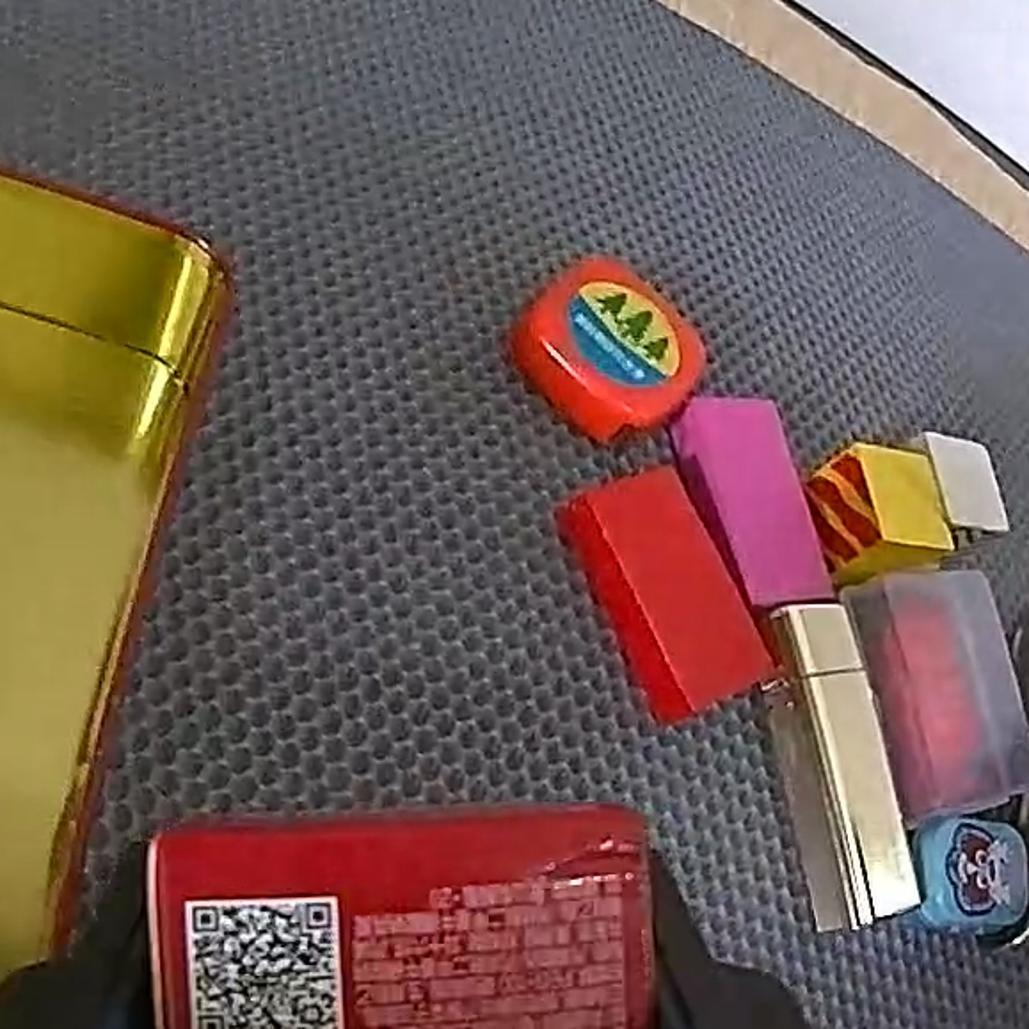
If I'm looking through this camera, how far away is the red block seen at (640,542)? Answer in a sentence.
Looking through the camera, the red block seen at (640,542) is about 26.8 centimeters away.
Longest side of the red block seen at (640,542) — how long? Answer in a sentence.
In the real world, the longest dimension of the red block seen at (640,542) is about 6.1 centimeters.
